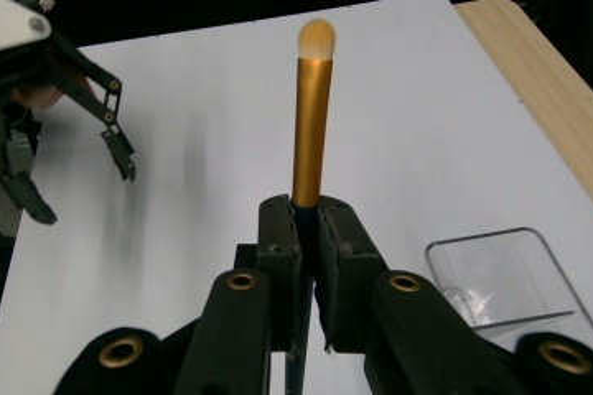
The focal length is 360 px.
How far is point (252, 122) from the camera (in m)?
0.370
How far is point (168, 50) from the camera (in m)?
0.440
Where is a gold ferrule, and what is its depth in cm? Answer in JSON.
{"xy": [313, 69], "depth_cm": 8.0}
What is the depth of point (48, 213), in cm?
24.0
